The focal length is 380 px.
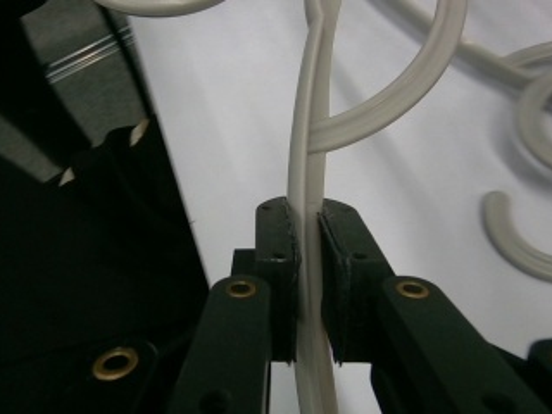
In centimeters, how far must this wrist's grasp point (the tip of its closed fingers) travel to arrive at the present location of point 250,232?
10.0

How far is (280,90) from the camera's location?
243 millimetres

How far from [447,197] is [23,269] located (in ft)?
0.906

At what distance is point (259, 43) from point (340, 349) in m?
0.235

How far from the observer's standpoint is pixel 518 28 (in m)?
0.225

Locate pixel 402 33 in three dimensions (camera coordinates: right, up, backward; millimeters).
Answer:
(81, 111, -241)

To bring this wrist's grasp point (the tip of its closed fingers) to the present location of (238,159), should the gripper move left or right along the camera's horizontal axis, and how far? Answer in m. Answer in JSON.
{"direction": "left", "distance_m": 0.030}

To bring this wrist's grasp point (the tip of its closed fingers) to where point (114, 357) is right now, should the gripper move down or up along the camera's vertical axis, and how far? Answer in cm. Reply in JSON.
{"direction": "down", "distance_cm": 1.7}

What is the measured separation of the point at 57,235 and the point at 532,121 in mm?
313

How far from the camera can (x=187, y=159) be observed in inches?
9.34

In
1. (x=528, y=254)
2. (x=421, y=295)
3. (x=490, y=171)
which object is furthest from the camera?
(x=490, y=171)

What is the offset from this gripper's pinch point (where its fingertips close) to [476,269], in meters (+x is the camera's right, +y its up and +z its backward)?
(0.089, -0.024, -0.067)

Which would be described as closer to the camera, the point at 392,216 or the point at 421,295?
the point at 421,295

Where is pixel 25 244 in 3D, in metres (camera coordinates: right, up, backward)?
(-0.184, -0.027, -0.270)

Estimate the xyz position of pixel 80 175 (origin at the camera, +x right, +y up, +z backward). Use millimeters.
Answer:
(-186, 30, -352)

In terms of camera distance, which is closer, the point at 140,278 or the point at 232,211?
the point at 232,211

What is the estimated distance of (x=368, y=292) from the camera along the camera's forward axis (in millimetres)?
76

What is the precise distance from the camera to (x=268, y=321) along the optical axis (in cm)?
6.3

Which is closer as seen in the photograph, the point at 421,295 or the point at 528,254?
the point at 421,295

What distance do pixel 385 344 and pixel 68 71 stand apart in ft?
5.080

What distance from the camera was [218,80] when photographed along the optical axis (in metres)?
0.257

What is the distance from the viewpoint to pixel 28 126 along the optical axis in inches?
18.20

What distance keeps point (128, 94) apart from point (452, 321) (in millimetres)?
1326

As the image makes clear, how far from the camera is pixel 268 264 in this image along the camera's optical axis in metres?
0.076

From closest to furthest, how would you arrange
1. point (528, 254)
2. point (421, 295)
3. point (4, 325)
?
point (421, 295) < point (528, 254) < point (4, 325)

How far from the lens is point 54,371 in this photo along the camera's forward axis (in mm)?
222
